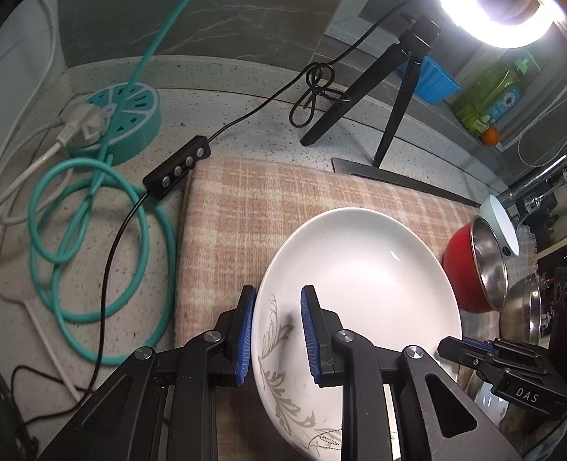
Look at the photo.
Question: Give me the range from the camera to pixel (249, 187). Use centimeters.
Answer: 17.7 centimetres

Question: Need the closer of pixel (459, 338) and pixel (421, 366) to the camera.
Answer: pixel (421, 366)

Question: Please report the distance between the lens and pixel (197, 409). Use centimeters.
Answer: 4.5 centimetres

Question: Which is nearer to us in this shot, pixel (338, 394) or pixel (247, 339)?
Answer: pixel (247, 339)

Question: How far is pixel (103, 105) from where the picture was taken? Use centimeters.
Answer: 16.6 centimetres

